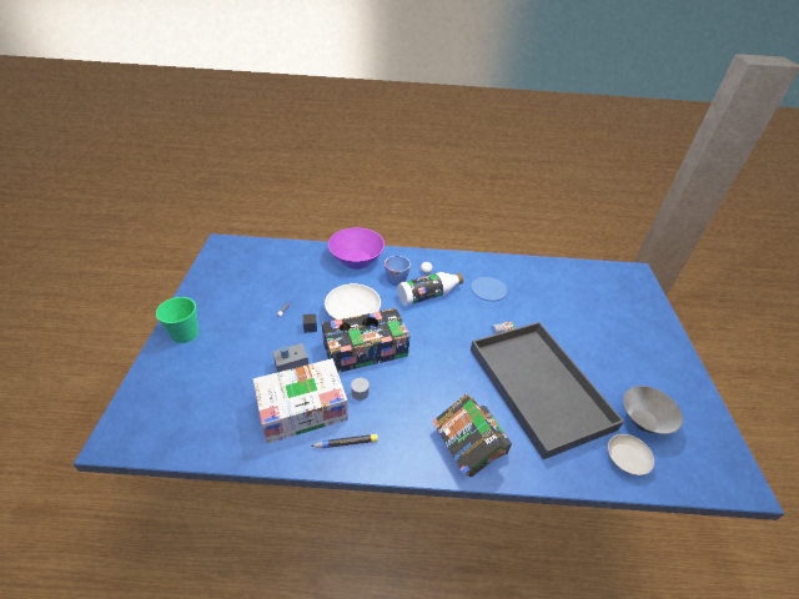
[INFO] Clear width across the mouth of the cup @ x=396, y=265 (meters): 0.06
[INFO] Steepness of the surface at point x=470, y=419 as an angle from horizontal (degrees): 39
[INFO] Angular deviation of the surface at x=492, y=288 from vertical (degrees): 90
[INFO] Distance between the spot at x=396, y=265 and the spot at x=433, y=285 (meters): 0.15
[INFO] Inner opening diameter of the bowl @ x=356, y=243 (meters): 0.15
